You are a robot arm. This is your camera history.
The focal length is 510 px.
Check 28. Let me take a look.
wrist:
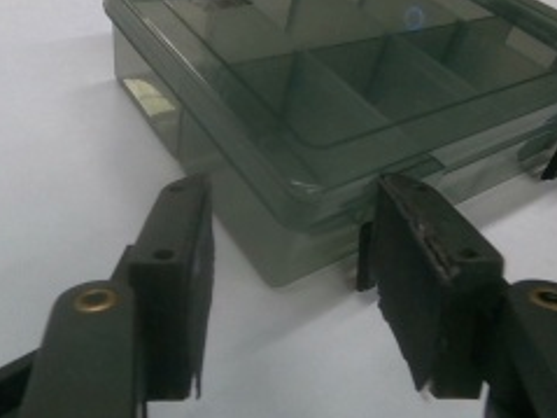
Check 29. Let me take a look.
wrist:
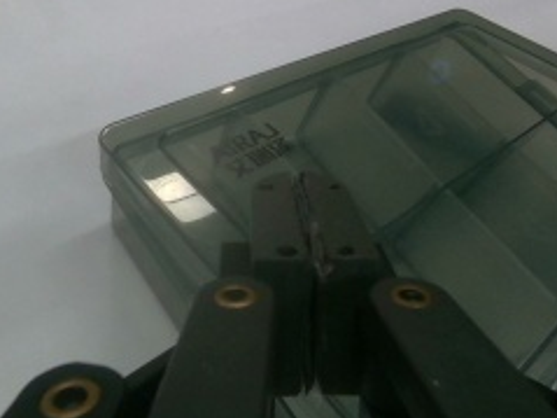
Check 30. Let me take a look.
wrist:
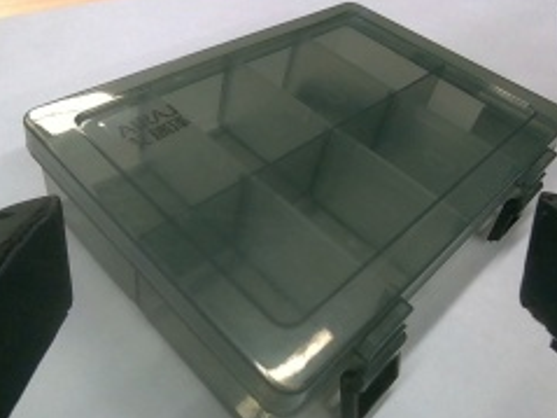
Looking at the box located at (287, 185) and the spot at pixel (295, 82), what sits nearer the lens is the box located at (287, 185).
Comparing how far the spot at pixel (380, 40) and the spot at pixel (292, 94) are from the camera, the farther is the spot at pixel (380, 40).
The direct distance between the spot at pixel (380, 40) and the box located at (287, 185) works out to 13 cm.
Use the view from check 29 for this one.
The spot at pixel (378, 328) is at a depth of 7 cm.
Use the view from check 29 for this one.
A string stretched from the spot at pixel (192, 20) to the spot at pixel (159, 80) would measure 5 cm.
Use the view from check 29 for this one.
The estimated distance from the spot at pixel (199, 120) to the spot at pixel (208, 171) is 2 cm.
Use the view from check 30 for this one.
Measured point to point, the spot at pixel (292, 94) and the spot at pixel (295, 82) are 1 cm apart.
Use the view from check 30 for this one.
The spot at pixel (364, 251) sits 16 cm from the camera.
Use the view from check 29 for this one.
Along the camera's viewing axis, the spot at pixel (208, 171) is 16 cm out.
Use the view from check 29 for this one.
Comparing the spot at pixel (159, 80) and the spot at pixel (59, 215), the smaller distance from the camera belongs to the spot at pixel (59, 215).
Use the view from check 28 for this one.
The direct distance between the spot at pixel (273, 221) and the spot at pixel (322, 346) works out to 4 cm.
